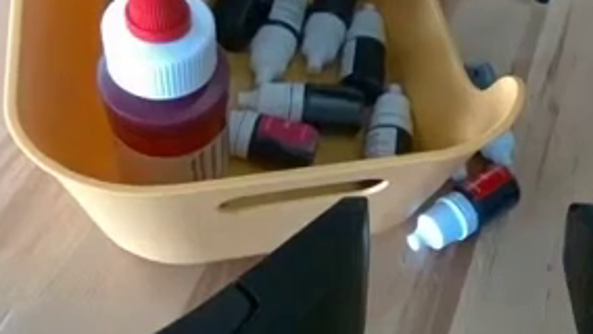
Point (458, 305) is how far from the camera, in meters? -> 0.247
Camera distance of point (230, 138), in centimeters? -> 25.6
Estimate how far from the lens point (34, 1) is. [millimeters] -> 209
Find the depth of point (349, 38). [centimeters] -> 28.2
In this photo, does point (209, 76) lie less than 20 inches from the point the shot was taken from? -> Yes.
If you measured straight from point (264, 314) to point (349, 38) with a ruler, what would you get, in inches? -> 8.8
